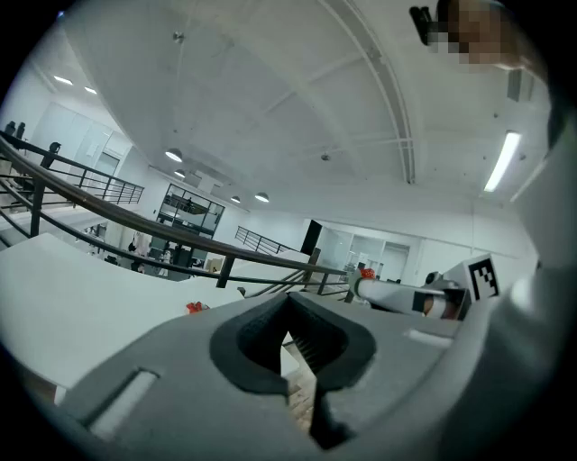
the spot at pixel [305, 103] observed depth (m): 2.14
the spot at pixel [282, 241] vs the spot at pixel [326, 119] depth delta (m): 3.05
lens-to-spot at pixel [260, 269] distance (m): 2.80
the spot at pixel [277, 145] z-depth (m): 3.57
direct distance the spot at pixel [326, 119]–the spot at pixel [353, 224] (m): 2.66
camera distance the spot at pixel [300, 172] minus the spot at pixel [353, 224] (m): 1.01
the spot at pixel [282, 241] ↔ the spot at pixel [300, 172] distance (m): 2.69
